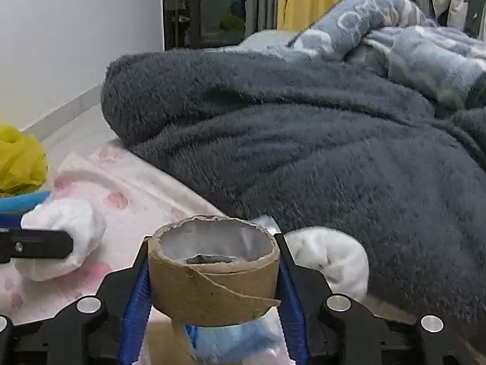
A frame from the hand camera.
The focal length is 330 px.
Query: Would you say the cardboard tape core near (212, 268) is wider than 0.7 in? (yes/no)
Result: yes
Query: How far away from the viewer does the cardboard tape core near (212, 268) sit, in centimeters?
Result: 9
